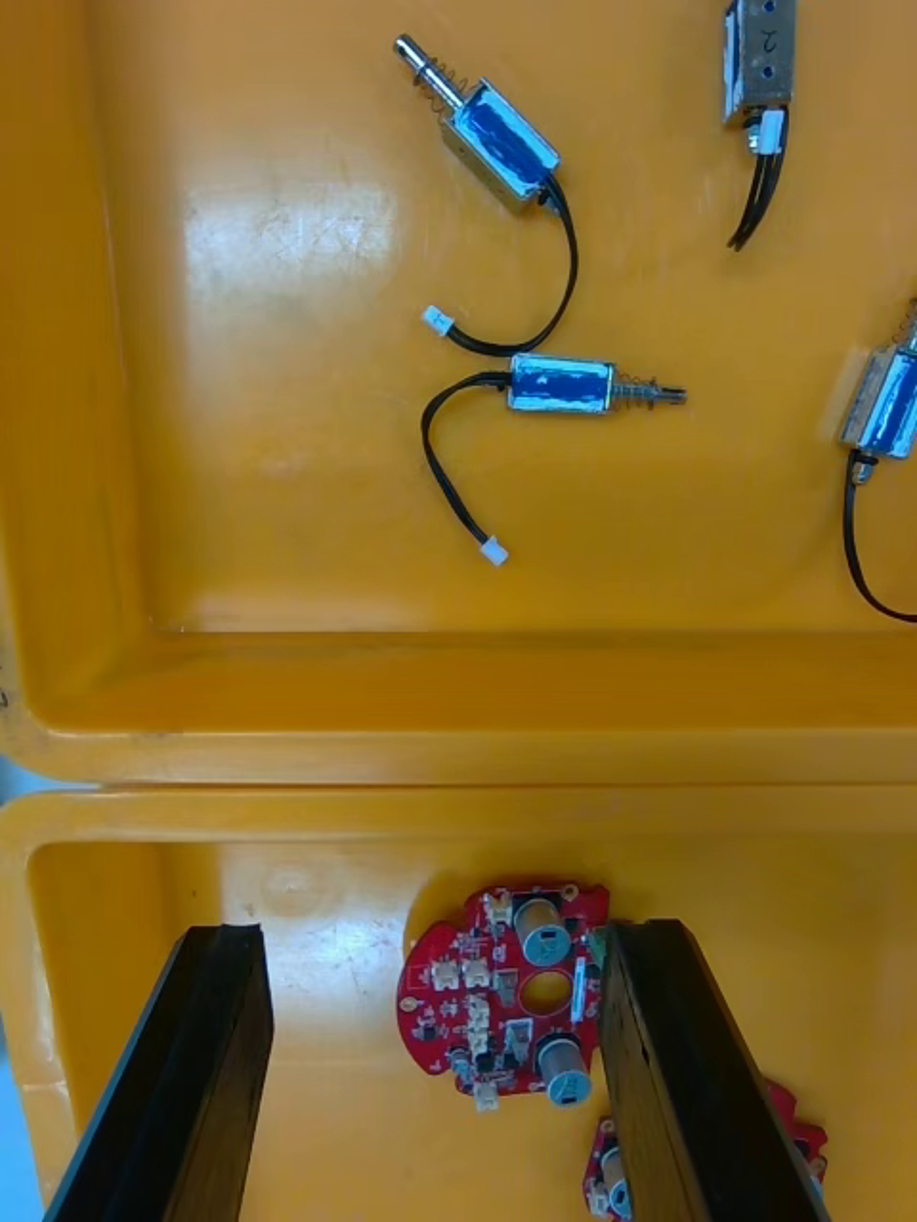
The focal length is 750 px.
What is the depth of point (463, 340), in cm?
22.1
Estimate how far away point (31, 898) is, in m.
0.198
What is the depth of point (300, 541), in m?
0.239
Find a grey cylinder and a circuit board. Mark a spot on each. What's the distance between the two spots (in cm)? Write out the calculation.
Grey cylinder: at (543, 936), depth ≈ 24.3 cm
Circuit board: at (469, 1003), depth ≈ 26.2 cm
Offset in the image plane ≈ 4.0 cm
Depth offset = 26.2 - 24.3 = 1.9 cm
Total distance = √(offset in the image plane² + depth offset²) = √(4.0² + 1.9²) = 4.4 cm
